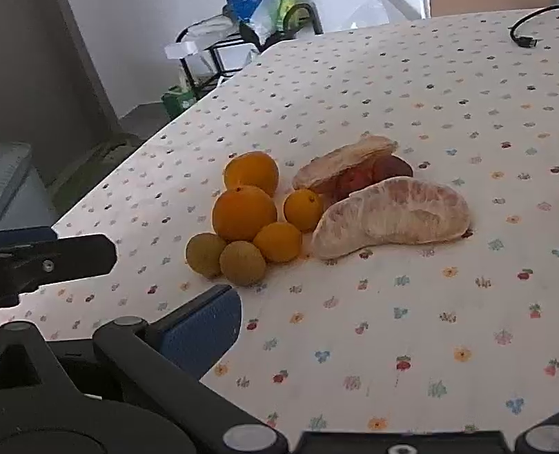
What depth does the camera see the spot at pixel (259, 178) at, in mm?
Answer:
349mm or so.
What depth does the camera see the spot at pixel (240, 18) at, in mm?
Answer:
1879mm or so.
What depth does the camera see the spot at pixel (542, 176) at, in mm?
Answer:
274mm or so.
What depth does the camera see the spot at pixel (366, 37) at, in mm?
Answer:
587mm or so.
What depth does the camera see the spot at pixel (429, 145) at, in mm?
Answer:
346mm or so.
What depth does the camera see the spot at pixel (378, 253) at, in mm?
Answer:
277mm or so.
